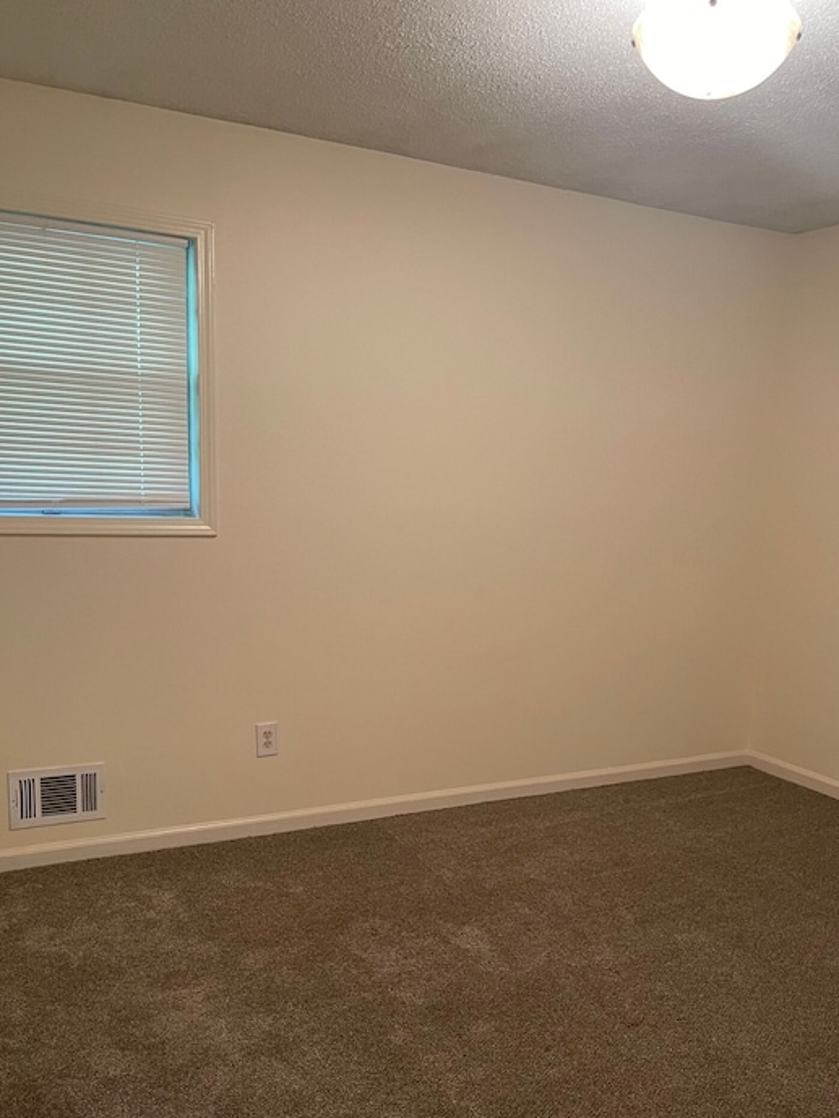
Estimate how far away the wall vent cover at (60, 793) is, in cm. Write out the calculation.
Edge pixels: (8, 801), (103, 792)
Physical span ≈ 32.3 cm
Span in the image = sqrt((103 - 8)^2 + (801 - 792)^2) = 95 px
Focal length ≈ 990 px
Distance from the camera = focal length * physical span / span in the image = 990 * 32.3 / 95 = 336.6 cm
